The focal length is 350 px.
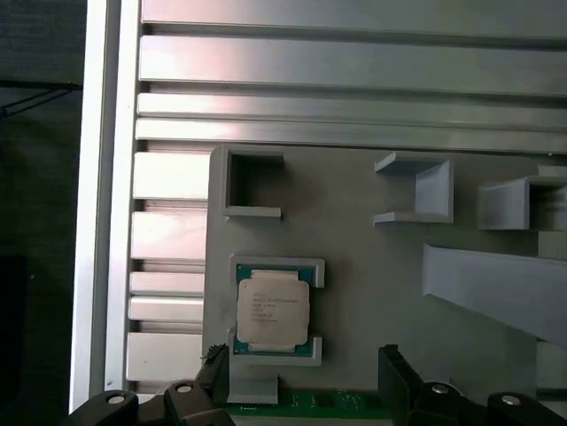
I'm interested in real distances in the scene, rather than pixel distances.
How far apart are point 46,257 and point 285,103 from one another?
109.7cm

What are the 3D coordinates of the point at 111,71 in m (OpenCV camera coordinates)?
(-0.115, -0.098, 0.236)

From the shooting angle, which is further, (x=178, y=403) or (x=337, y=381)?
(x=337, y=381)

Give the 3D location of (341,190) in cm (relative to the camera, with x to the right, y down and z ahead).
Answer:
(3.9, -1.7, 22.8)

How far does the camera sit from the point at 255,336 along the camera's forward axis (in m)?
0.209

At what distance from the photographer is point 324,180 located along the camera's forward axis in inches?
8.99

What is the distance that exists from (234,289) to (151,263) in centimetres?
6.0

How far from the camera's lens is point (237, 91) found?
0.237 metres

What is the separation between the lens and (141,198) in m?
0.234

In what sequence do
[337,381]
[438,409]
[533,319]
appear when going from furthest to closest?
[337,381]
[533,319]
[438,409]

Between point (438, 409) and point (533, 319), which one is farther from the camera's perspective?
point (533, 319)

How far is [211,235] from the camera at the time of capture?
8.88 inches

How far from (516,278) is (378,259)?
9.3cm

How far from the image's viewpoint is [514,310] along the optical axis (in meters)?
0.142

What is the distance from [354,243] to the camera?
0.227 m

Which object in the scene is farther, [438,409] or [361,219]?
[361,219]

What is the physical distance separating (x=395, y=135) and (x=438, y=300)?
11.2cm

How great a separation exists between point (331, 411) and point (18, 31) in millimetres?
1422

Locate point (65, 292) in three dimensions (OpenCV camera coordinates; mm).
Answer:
(-649, 227, 1043)

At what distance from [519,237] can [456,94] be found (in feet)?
0.342

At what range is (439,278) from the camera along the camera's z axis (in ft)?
0.683

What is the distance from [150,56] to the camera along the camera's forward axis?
0.236 metres

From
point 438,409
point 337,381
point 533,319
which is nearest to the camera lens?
point 438,409
